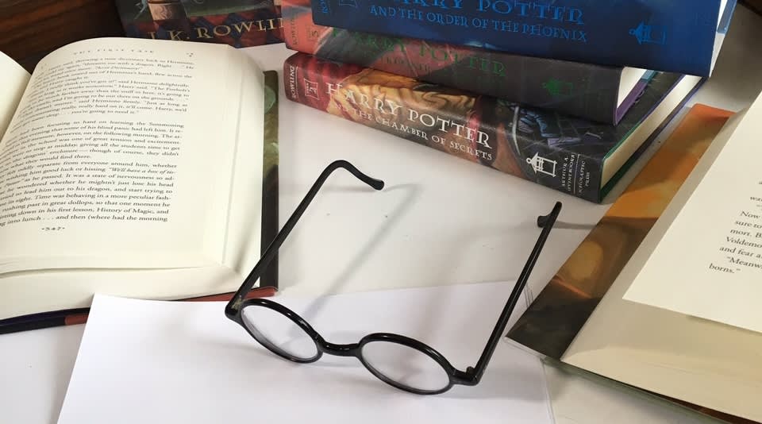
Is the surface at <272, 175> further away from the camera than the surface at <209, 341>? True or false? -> true
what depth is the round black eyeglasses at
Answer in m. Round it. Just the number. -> 0.54
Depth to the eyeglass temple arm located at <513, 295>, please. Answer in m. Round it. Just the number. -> 0.54
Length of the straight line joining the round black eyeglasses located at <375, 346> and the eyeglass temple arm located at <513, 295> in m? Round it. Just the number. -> 0.08
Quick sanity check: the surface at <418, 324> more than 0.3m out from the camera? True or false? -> true
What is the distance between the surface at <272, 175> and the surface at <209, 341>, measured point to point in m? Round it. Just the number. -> 0.13
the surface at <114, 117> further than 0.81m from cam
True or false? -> false
